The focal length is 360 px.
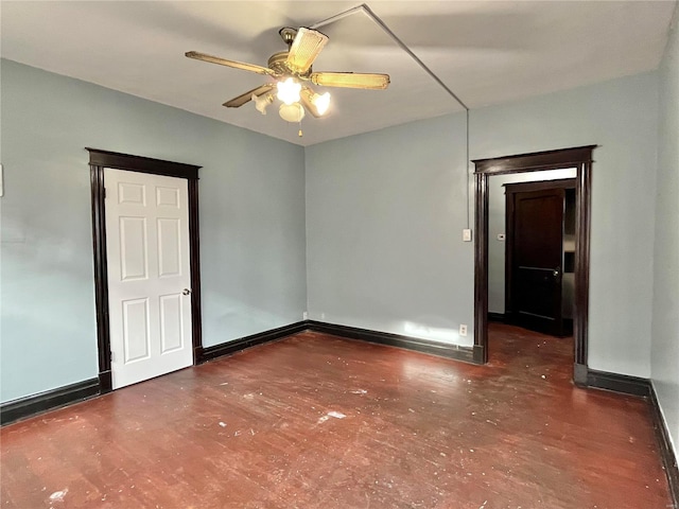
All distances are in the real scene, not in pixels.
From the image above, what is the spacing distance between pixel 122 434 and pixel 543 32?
156 inches

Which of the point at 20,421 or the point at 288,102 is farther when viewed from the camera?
the point at 20,421

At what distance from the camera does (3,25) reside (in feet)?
7.45

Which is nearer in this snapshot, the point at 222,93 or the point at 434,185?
the point at 222,93

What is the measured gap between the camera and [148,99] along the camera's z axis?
11.5 feet

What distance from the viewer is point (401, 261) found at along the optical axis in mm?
4430

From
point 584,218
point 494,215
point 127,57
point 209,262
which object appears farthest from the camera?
point 494,215

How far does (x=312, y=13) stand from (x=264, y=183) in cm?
272

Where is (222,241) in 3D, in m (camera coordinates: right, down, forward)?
(-1.37, -0.16, 4.23)

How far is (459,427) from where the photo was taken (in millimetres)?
2570

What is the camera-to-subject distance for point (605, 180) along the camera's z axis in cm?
316

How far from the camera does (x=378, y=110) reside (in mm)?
3832

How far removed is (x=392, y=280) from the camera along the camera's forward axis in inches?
178

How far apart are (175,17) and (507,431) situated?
11.4 feet

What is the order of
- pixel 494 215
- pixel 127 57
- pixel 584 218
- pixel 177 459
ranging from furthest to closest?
1. pixel 494 215
2. pixel 584 218
3. pixel 127 57
4. pixel 177 459

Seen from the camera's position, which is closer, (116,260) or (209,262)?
(116,260)

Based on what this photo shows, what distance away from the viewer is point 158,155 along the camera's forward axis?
360 centimetres

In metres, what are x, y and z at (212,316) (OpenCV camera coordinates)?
(-1.45, 0.71, 4.14)

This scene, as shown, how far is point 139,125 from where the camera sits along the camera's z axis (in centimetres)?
345

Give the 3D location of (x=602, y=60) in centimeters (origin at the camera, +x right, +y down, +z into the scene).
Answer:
(201, -148, 276)

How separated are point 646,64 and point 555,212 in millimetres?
2403

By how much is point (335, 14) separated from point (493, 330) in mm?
4621

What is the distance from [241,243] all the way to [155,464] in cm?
265
